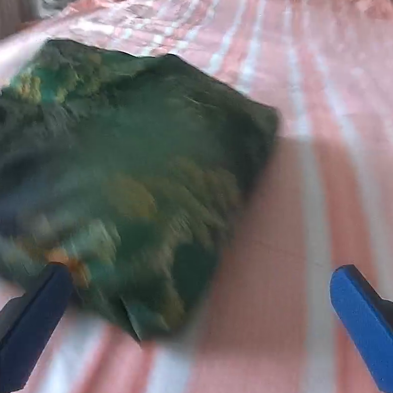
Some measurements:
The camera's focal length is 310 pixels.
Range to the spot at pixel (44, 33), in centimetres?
71.7cm.
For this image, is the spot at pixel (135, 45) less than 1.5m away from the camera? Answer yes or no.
yes
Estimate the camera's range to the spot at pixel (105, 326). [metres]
About 0.217m.
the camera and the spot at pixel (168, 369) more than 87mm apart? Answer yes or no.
yes
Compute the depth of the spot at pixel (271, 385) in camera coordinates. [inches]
Around 7.4in.
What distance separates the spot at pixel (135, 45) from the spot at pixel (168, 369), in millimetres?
approx 649mm
